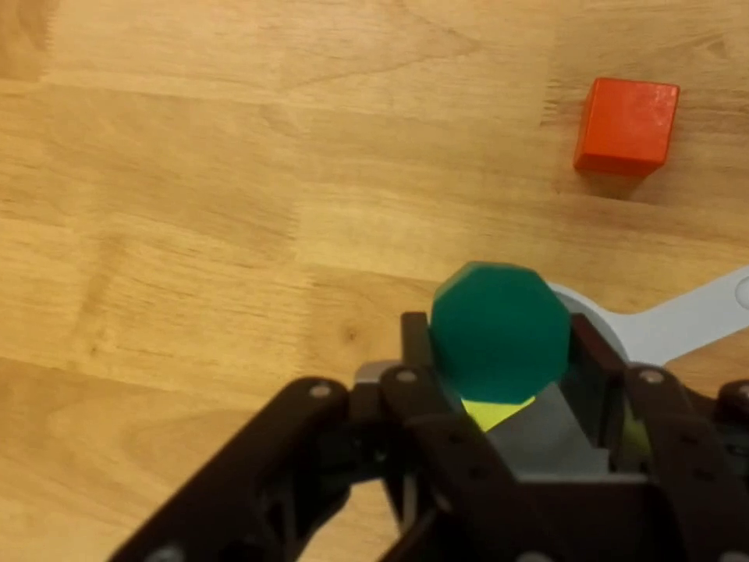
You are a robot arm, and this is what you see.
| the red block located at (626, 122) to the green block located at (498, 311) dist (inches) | 5 |
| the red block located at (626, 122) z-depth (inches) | 9 |
